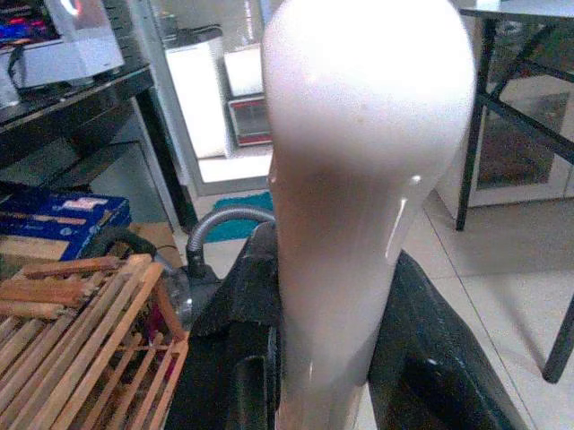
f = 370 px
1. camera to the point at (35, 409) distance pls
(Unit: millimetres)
about 426 mm
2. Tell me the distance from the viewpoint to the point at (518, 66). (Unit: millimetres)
about 998 mm
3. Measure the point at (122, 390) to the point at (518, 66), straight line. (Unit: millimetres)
about 1227 mm
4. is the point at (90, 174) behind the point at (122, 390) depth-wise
yes
